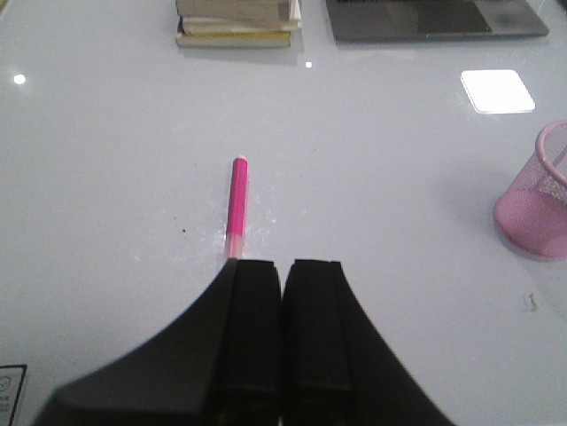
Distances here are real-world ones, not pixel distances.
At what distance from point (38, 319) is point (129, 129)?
8.75 inches

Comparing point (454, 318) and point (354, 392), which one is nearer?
point (354, 392)

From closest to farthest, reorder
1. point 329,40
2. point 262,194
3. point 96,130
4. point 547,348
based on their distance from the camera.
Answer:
point 547,348, point 262,194, point 96,130, point 329,40

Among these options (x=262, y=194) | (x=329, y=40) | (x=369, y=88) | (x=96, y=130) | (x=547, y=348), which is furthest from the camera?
(x=329, y=40)

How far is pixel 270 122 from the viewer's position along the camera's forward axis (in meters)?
0.50

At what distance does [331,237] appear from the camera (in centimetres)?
40.9

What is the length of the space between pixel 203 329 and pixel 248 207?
0.34 meters

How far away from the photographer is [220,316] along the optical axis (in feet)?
0.29

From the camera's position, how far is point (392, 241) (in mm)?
407

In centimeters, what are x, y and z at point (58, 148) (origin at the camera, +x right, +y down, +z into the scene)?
(-24.3, -4.8, 47.2)

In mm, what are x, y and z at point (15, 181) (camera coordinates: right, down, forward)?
(-272, -12, 444)

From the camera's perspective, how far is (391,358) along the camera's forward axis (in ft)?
0.26

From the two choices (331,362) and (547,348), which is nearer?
(331,362)

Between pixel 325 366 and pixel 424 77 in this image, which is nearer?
pixel 325 366

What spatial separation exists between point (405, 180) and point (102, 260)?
0.997 ft

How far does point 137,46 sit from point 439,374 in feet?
1.72

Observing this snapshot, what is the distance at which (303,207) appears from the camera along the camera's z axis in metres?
0.43

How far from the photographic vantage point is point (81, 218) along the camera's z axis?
1.369 feet

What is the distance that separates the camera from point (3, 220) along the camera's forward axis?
41.5 centimetres

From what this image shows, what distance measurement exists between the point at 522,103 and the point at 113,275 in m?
0.49

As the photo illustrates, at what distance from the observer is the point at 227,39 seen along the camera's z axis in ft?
1.90

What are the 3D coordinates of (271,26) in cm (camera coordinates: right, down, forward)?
(-1.7, -21.8, 57.2)

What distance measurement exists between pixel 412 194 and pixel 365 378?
1.267 feet
